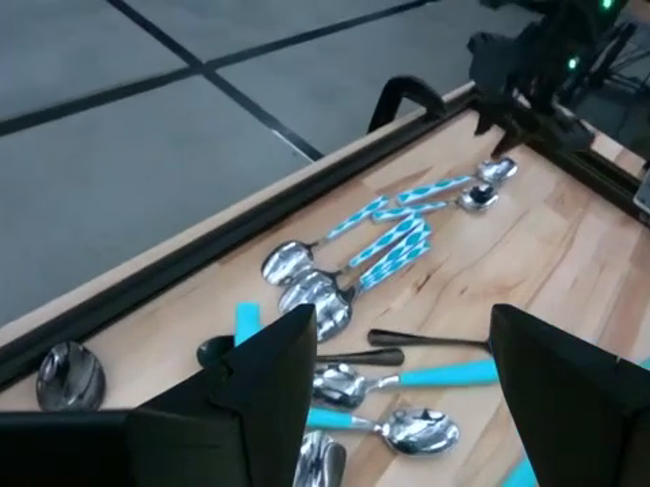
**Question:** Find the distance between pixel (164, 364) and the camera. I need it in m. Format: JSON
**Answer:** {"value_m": 0.340}

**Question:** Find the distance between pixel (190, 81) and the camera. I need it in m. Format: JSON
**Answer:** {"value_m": 1.981}

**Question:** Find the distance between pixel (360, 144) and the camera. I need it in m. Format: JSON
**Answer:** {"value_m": 0.544}

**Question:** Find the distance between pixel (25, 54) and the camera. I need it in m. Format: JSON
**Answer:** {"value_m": 1.864}

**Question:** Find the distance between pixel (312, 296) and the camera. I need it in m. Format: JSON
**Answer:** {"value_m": 0.392}

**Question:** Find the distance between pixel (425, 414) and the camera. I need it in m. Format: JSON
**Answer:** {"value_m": 0.334}

